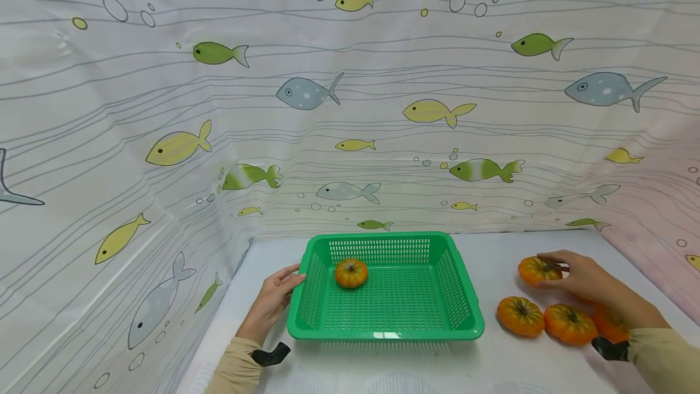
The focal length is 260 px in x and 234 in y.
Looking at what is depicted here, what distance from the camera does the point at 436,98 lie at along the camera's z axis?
0.526m

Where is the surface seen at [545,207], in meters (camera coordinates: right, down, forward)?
(0.498, 0.029, 0.669)

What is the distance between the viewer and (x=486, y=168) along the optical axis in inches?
24.60

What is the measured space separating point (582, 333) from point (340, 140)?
0.621 meters

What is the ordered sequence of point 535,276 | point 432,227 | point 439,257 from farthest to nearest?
point 432,227, point 439,257, point 535,276

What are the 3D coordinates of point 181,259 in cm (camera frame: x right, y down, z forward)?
(-32.2, 12.9, 47.5)

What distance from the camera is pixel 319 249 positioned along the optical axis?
2.062ft

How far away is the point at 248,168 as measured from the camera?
1.999 feet

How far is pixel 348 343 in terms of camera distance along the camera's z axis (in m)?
0.510

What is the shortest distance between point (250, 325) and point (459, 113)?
618 millimetres

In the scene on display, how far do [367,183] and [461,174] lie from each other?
0.762 feet

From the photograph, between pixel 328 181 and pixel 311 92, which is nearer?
pixel 311 92

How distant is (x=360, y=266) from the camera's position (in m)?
0.617

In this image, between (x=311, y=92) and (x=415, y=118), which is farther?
(x=415, y=118)

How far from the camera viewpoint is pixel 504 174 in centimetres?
63.8

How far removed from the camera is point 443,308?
0.554 m

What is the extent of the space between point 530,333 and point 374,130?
545 millimetres

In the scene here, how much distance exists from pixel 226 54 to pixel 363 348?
0.661 m

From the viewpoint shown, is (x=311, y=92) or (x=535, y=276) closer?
(x=311, y=92)

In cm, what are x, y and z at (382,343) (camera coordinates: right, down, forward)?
(5.6, 32.3, 50.9)

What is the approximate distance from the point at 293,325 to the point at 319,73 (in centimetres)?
51.1

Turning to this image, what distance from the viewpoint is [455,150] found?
0.595m

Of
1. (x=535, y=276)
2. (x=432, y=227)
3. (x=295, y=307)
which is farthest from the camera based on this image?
(x=432, y=227)
